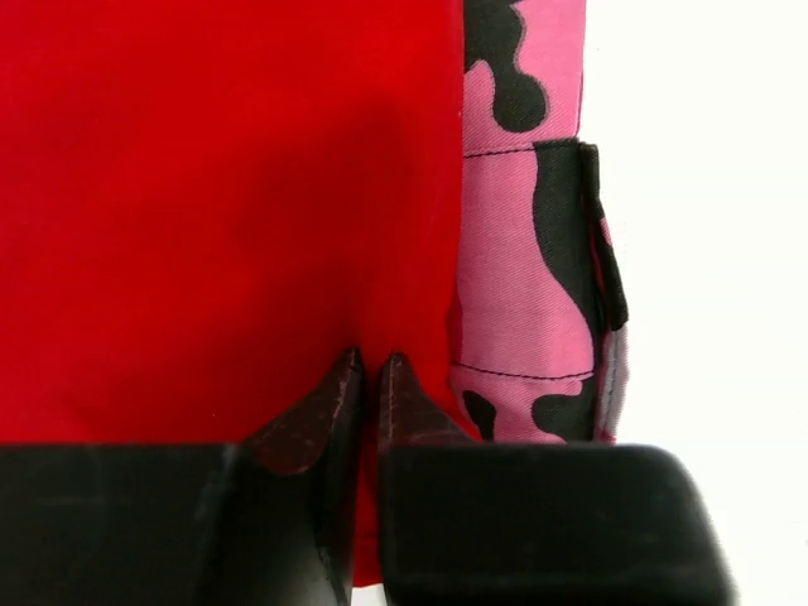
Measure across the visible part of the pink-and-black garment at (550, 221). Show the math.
Physical size: about 3.8 cm
Opposite edges: (462, 221), (605, 221)
Apparent size = 605 - 462 = 143 px
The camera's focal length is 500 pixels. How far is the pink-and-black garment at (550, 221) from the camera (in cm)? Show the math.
Depth = focal length * physical size / apparent size = 500 * 3.8 / 143 = 13.3 cm
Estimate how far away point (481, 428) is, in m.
0.15
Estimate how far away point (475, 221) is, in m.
0.14
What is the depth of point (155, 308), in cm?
14.6
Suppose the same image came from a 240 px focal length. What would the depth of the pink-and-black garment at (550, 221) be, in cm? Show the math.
Depth = focal length * physical size / apparent size = 240 * 3.8 / 143 = 6.4 cm
